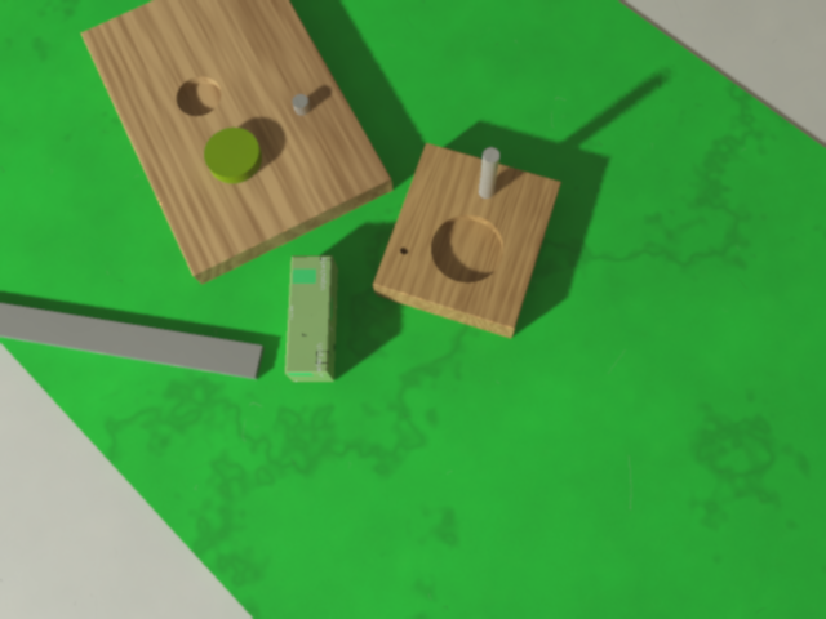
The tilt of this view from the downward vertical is 17 deg.
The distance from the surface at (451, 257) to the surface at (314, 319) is 0.074 metres.
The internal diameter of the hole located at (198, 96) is 0.024 metres.
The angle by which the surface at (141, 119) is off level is 0 deg.
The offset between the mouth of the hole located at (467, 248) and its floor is 0.006 metres.
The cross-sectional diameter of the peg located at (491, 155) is 0.008 metres.
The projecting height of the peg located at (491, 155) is 0.038 metres.
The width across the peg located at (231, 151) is 0.028 metres.
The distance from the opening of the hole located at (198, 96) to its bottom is 0.006 metres.
